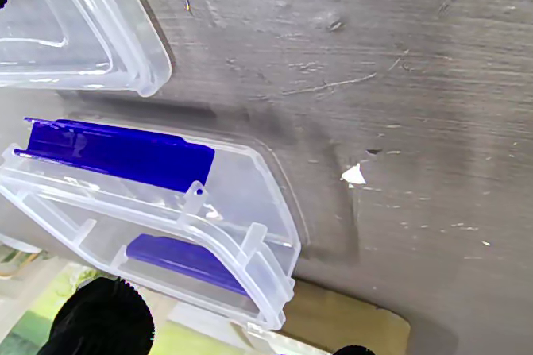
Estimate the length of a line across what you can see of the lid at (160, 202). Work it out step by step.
Physical span ≈ 20.3 cm
Endpoints: (19, 149), (298, 255)
Span in pixels = √((298 − 19)² + (255 − 149)²) = 298 px
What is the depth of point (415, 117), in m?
0.181
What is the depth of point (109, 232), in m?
0.344
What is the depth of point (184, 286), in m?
0.364
